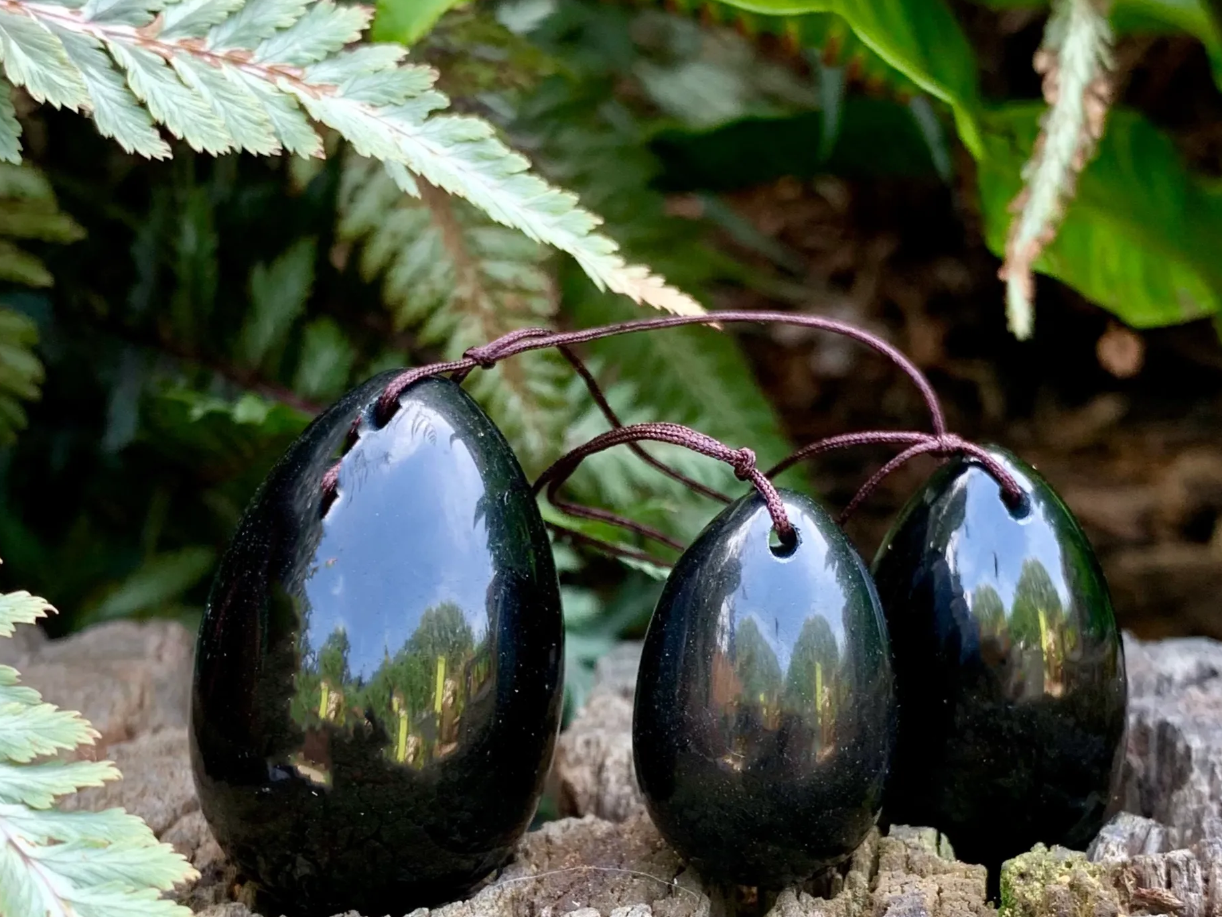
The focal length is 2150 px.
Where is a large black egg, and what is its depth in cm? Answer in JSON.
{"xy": [382, 661], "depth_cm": 19.5}
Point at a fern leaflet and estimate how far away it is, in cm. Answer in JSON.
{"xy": [1060, 123], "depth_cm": 25.0}
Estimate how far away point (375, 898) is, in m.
0.204
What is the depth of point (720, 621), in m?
0.199
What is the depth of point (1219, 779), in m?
0.231
